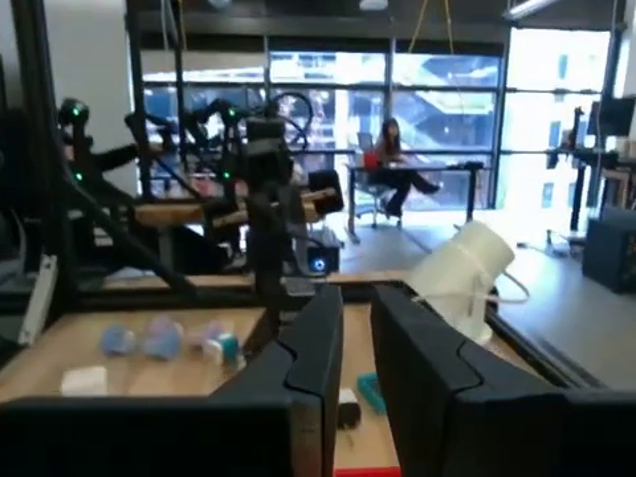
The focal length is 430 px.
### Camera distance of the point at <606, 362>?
~218.5 cm.

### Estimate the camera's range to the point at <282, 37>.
~433.8 cm.

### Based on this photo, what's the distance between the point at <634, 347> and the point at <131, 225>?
~266.4 cm.

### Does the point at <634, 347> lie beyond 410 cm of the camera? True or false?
False.

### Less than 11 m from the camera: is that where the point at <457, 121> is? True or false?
True.

